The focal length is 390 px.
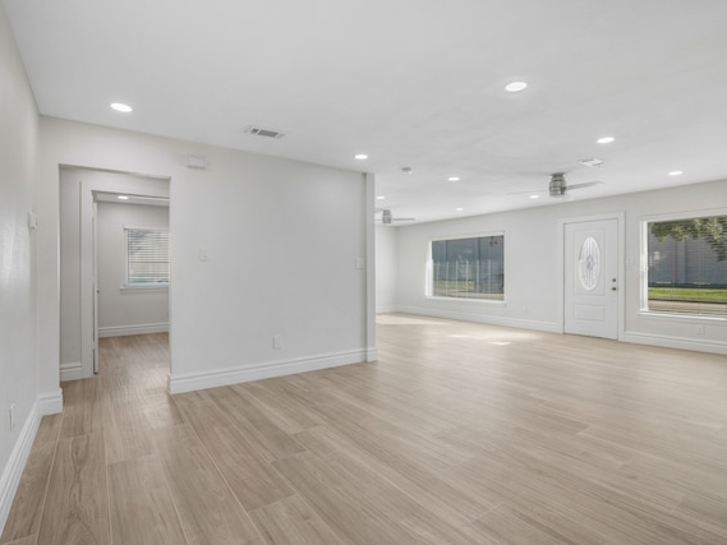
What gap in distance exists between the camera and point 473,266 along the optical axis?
378 inches

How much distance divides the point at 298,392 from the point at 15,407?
2194mm

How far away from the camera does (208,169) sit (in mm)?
4207

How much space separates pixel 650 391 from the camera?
399 cm

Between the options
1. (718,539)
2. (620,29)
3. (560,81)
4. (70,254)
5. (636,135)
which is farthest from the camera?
(70,254)

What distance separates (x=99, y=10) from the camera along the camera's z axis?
2065 mm

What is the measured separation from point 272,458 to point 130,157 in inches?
122

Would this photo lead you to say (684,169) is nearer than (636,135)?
No

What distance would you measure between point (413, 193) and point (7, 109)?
5369 mm

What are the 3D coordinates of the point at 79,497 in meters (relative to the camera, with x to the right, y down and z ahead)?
(-1.59, 1.26, 2.23)

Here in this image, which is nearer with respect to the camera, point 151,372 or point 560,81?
point 560,81

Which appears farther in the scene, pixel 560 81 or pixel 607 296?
pixel 607 296

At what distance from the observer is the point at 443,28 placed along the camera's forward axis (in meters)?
2.18

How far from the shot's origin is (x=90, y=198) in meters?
4.61

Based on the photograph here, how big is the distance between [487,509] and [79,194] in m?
5.13

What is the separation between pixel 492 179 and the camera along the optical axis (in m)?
5.69

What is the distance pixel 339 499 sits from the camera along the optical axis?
85.2 inches

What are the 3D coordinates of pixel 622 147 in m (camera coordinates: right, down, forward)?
(2.80, -1.35, 4.17)

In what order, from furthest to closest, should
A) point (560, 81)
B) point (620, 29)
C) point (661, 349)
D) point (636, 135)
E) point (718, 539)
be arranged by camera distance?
point (661, 349) → point (636, 135) → point (560, 81) → point (620, 29) → point (718, 539)

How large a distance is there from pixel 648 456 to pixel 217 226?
4231 mm

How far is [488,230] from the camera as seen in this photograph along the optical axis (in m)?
9.01

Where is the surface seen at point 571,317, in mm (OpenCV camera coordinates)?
(4001, 860, 7447)

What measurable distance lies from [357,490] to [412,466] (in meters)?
0.43
